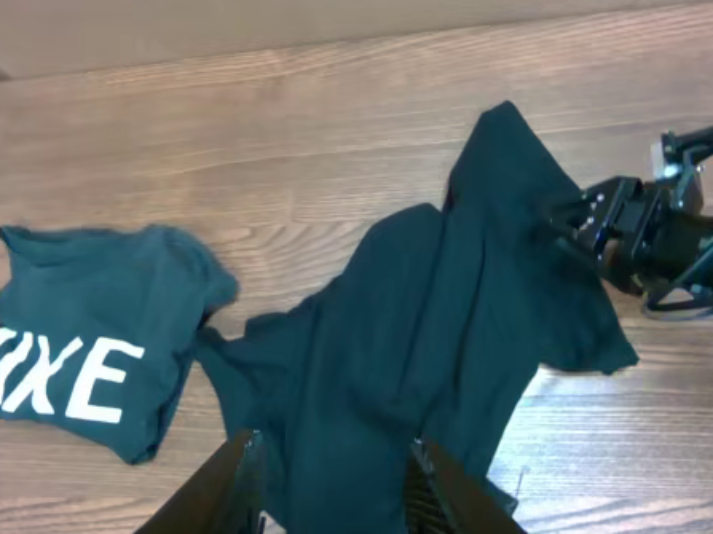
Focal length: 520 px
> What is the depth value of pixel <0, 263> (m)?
0.606 m.
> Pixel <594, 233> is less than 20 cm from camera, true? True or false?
False.
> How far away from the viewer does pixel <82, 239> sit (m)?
0.570 m.
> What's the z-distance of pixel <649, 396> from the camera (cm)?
48.4 cm.
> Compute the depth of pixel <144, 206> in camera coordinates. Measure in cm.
61.2 cm.
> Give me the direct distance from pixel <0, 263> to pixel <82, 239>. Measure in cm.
12.9 cm.
